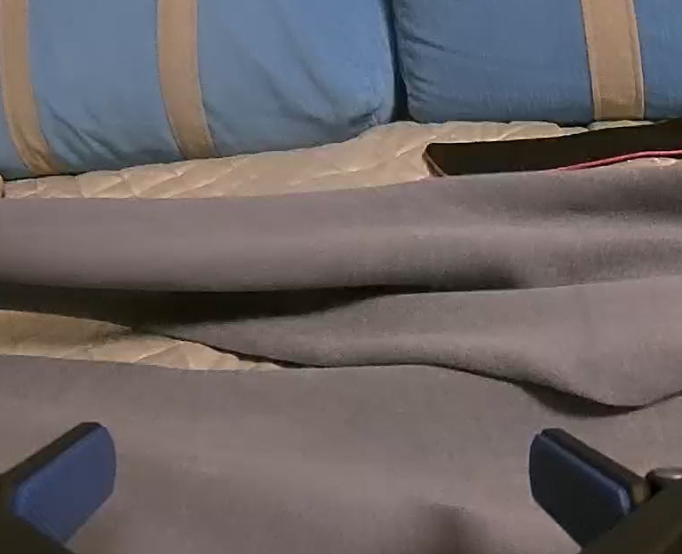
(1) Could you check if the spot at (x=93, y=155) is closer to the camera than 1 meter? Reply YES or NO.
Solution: YES
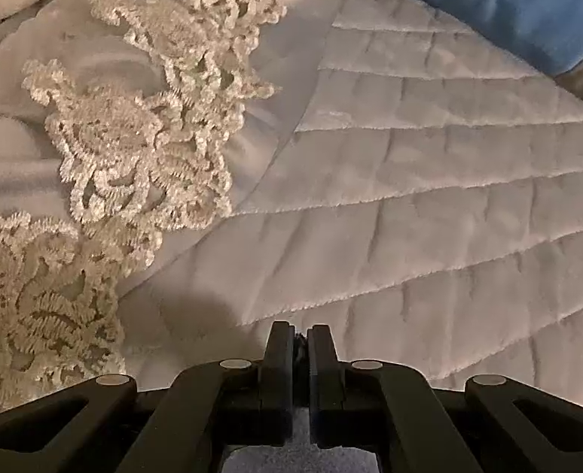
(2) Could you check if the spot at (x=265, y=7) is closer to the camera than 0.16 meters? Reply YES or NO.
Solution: NO
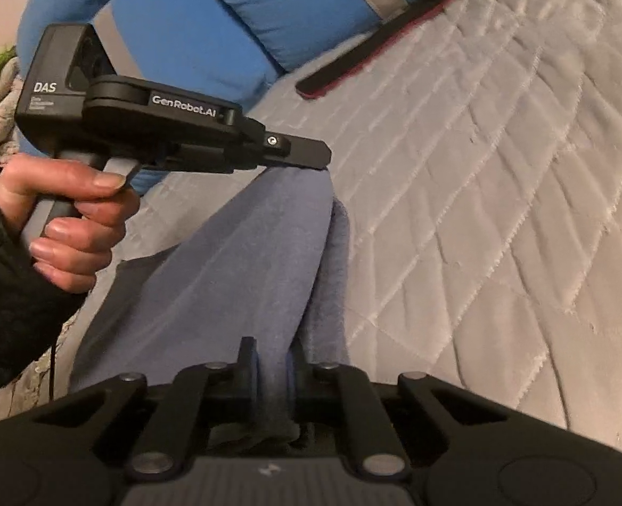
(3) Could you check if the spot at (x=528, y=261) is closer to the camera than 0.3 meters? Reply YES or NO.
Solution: YES
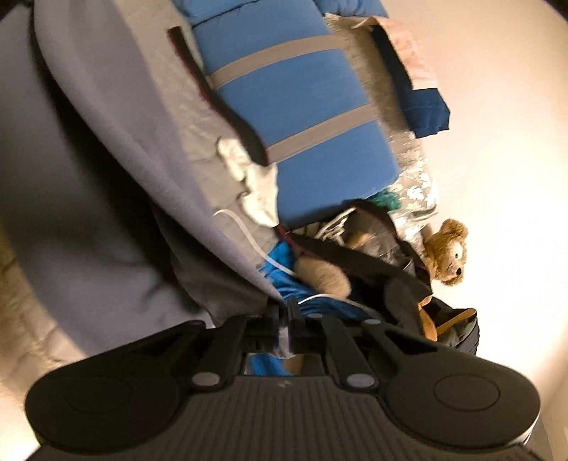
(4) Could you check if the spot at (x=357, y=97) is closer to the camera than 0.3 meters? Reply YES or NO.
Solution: NO
